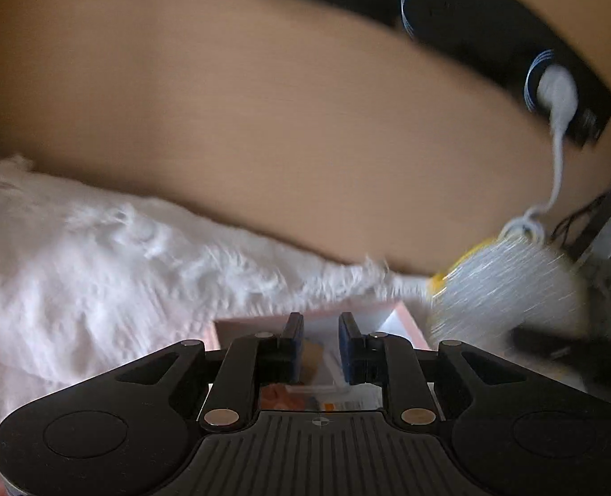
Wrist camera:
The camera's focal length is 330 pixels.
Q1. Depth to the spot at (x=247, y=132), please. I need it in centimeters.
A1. 26.5

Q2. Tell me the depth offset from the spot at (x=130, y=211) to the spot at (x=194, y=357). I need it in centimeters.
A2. -16.4

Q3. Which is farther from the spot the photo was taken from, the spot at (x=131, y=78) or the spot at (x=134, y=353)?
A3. spot at (x=134, y=353)

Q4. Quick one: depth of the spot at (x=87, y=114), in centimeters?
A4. 22.7

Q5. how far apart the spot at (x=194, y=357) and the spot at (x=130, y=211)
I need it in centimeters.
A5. 20.8

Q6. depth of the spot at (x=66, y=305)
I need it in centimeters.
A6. 23.5

